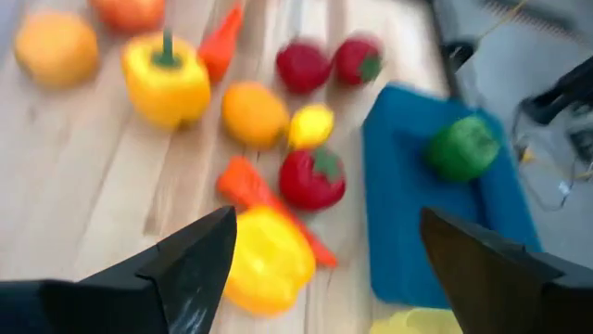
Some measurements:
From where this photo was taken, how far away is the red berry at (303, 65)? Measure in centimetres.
Maybe 35.3 centimetres.
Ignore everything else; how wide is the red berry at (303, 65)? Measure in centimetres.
Just about 5.9 centimetres.
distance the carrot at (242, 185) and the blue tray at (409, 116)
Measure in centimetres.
~25.6 centimetres
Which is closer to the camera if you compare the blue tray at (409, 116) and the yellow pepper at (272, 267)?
That would be the yellow pepper.
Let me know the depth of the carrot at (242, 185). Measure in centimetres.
I'd estimate 28.5 centimetres.
